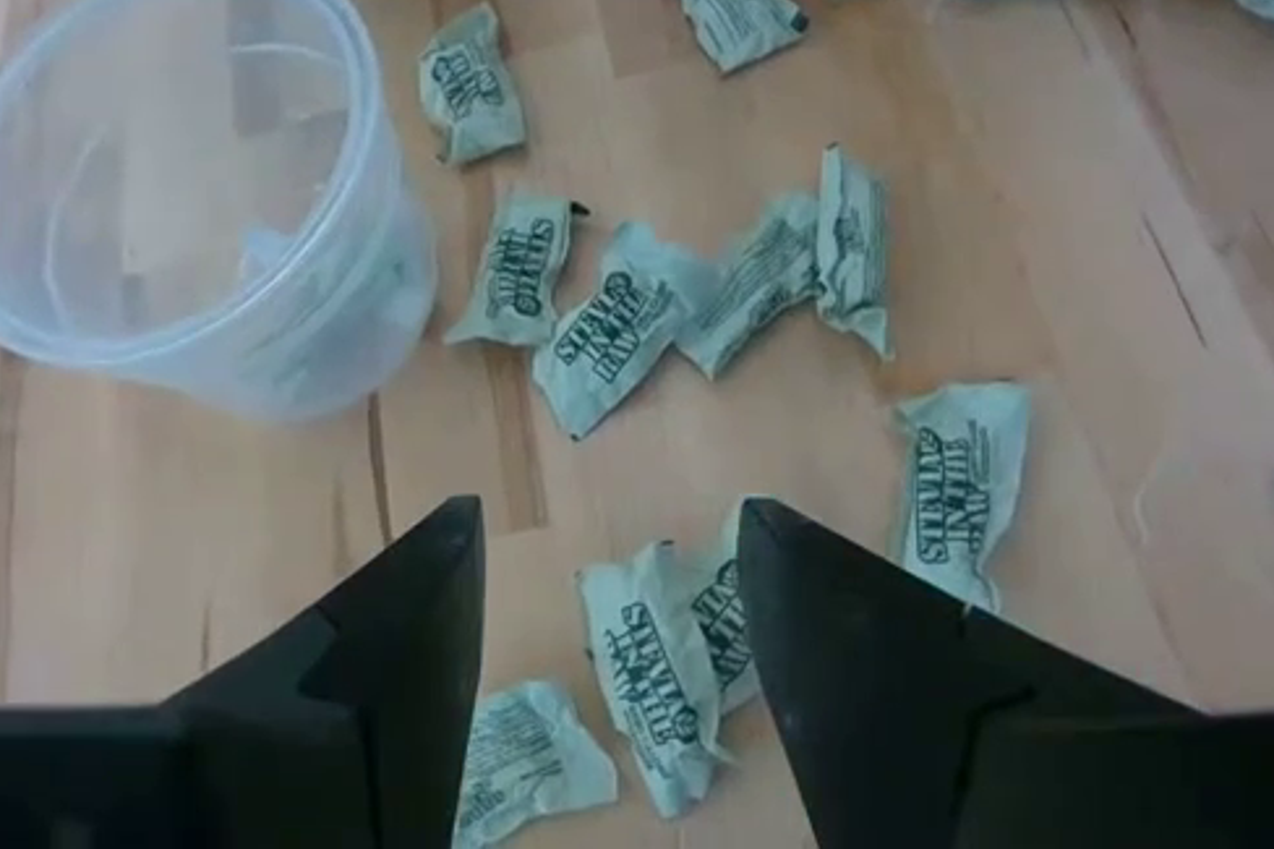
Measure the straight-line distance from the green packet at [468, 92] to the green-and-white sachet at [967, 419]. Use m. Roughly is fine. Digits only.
0.17
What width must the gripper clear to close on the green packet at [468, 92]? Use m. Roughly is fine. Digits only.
0.03
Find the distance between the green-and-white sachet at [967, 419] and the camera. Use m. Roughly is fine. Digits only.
0.20
